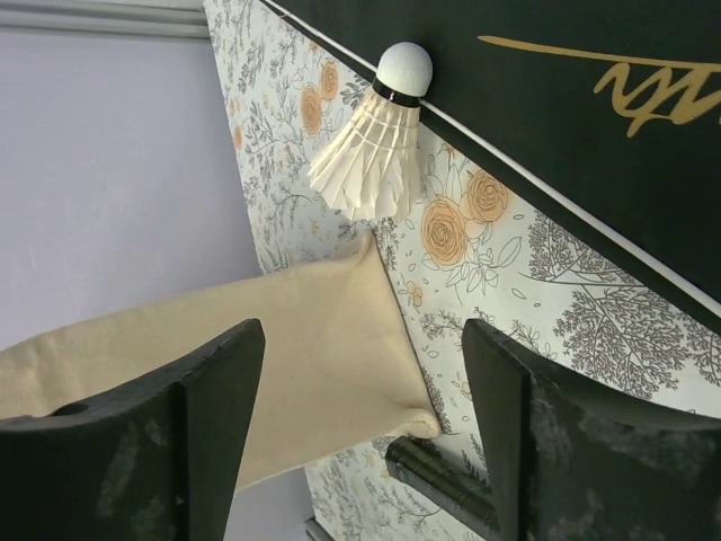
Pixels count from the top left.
Say which is more distant from the camera: pixel (613,488) or pixel (169,284).
Answer: Pixel (169,284)
From where this photo was taken, how far away is pixel (385,187)?
Answer: 24.1 cm
how far away is pixel (195,143) from the camera in this shot
Answer: 61.1 cm
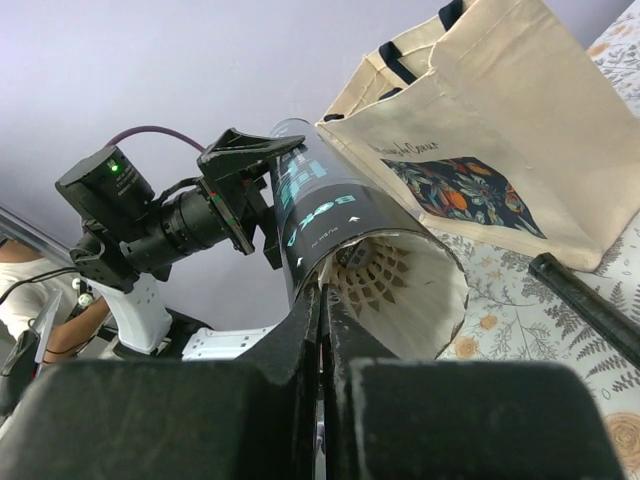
Say which is more distant from the camera: pixel (552,274) or pixel (177,302).
Answer: Pixel (177,302)
From where this photo was taken, how far away is pixel (589,305)?
Answer: 33.6 cm
how far away is pixel (566,255) from the camera in this shot
Answer: 40.2 cm
